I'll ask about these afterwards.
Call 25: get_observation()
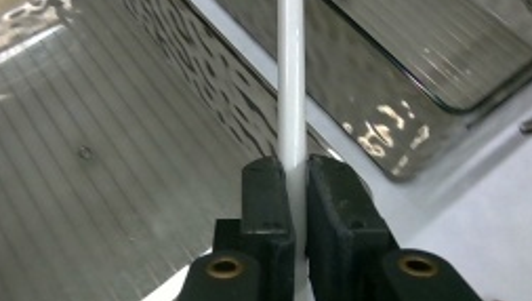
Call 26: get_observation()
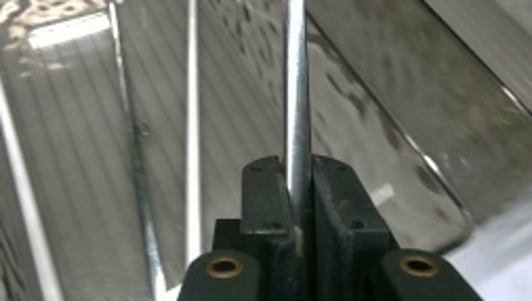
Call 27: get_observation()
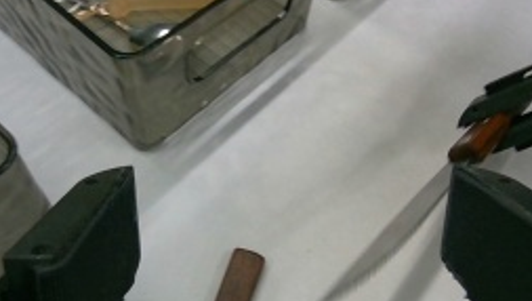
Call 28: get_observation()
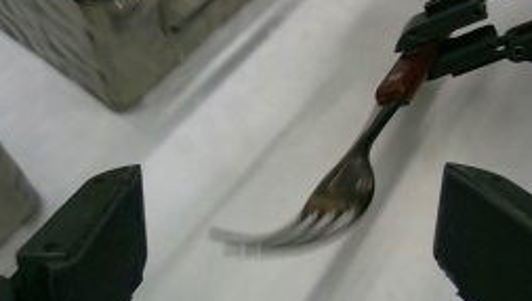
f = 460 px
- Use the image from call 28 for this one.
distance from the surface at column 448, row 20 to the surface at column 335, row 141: 79mm
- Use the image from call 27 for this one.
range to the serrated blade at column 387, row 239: 240mm
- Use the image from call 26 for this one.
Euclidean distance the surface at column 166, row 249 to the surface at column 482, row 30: 265mm
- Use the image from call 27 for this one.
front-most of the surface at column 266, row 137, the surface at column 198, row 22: The surface at column 198, row 22
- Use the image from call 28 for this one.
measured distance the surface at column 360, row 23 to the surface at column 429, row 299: 167mm
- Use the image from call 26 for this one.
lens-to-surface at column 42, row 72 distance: 256mm
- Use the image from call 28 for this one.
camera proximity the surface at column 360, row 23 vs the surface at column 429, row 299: The surface at column 429, row 299
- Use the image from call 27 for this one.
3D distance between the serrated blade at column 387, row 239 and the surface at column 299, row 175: 58mm
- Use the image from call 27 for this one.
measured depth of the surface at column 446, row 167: 267mm
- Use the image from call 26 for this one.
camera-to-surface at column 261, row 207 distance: 87mm
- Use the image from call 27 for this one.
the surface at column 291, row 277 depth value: 224mm
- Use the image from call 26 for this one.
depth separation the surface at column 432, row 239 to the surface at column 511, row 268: 65mm
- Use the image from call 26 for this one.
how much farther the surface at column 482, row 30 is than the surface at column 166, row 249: 117mm
